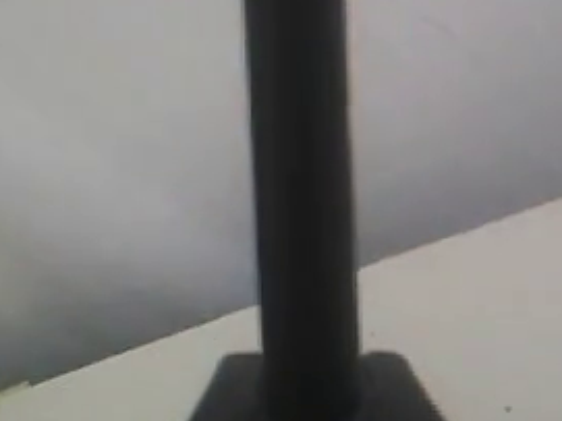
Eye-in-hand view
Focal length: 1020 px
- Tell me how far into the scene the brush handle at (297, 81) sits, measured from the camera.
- 88 mm
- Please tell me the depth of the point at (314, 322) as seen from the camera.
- 94 mm
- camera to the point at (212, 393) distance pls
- 110 mm
